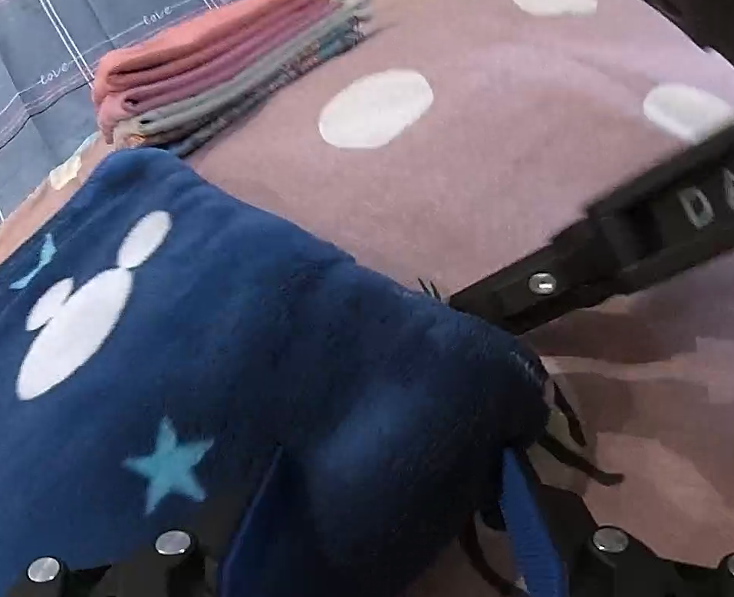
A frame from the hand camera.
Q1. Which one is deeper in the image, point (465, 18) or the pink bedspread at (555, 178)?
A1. point (465, 18)

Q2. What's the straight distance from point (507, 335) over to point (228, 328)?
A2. 3.0 in

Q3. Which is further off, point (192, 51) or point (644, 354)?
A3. point (192, 51)

